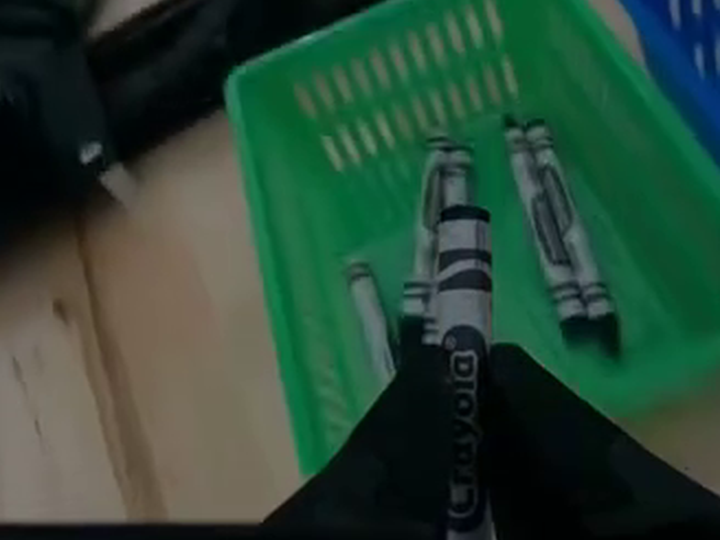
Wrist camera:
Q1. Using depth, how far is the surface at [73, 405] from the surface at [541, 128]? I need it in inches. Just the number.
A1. 8

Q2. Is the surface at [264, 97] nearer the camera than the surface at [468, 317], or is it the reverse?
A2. surface at [468, 317]

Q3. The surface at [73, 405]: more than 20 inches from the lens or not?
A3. no

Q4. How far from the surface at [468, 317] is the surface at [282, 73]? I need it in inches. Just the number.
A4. 6

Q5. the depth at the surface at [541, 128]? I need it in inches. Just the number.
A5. 9

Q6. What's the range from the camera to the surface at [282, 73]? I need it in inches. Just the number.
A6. 9

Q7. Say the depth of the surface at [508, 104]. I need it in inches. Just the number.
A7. 10

